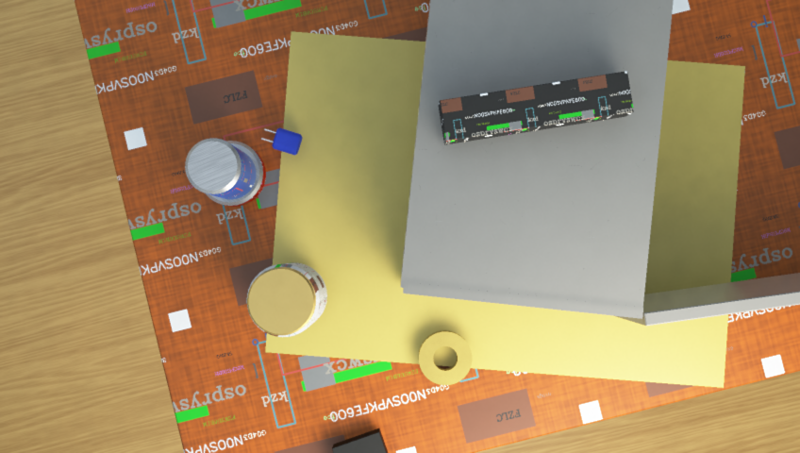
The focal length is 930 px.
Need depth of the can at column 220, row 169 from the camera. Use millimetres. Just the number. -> 1084
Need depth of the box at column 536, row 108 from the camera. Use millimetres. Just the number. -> 964
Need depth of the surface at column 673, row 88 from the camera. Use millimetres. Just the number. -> 1242
